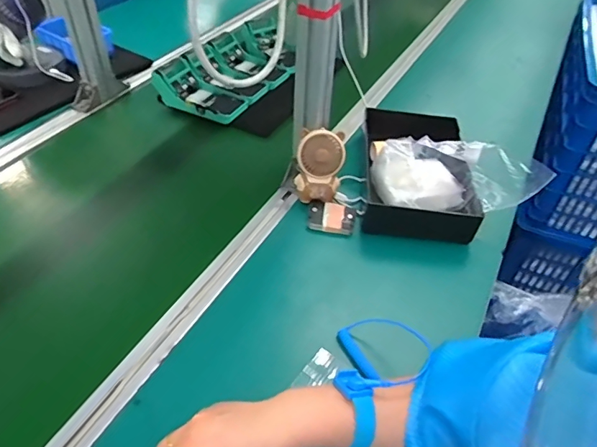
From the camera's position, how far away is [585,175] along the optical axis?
106.3cm

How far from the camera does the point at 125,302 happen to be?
0.727 m

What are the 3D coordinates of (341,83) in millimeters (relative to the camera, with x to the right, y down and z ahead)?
(74, -244, 813)

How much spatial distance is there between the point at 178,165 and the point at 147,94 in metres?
0.211

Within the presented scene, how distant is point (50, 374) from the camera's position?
0.638 meters

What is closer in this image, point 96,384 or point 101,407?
point 101,407

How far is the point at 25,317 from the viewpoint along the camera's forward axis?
649mm

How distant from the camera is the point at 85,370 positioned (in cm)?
66.4

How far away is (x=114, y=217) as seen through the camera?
752mm

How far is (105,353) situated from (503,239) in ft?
1.980

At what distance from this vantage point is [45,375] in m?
0.634

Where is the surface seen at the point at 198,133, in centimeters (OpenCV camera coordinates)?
(-17.9, -16.1, 83.5)

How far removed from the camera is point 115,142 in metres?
0.839

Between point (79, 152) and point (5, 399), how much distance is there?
423 millimetres

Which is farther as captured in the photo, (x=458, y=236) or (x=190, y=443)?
(x=458, y=236)

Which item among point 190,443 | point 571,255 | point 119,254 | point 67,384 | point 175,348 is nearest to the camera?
point 190,443

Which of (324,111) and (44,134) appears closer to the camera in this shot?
(324,111)

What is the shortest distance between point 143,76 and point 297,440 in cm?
78.8

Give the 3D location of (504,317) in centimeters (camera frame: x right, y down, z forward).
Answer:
(34.1, 15.5, 77.4)

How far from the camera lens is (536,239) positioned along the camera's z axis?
1229 mm

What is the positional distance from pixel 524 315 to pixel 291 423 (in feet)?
1.701

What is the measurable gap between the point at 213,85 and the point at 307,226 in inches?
15.42

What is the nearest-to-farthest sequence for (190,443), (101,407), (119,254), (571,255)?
(190,443) < (101,407) < (119,254) < (571,255)
